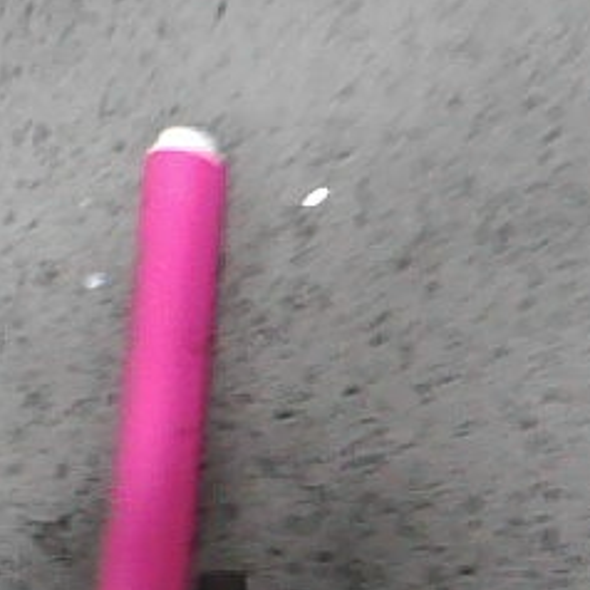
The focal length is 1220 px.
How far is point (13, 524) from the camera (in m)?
0.230
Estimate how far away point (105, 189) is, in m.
0.249
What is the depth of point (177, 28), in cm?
25.9
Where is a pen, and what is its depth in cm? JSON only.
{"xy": [157, 420], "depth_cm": 22.8}
